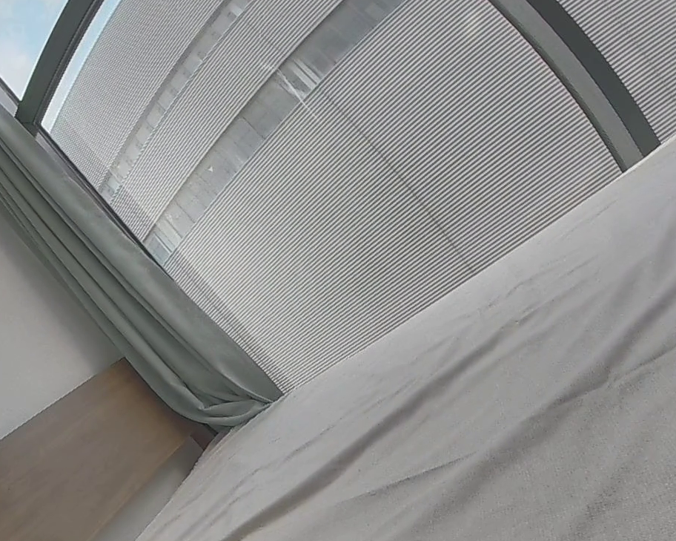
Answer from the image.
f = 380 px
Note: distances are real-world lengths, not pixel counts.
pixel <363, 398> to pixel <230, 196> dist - 84.6 cm
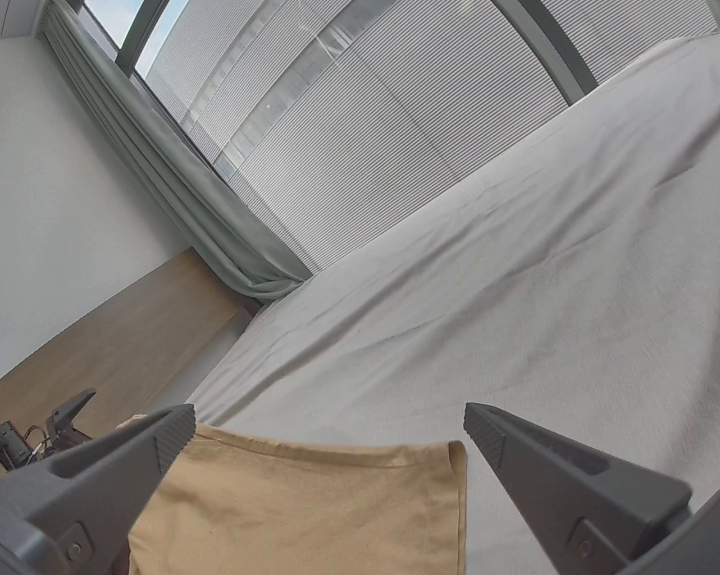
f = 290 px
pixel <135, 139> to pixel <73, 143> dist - 39.8 cm
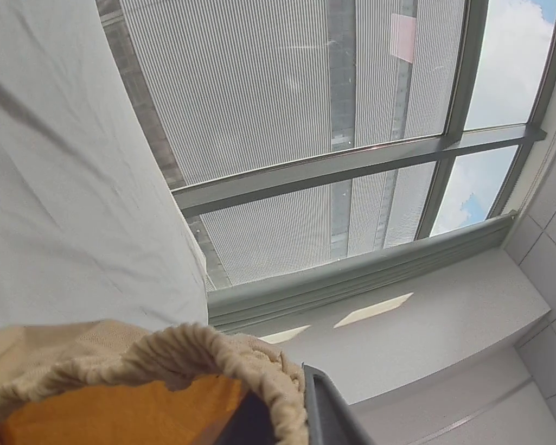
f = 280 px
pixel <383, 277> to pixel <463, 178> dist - 95.9 cm
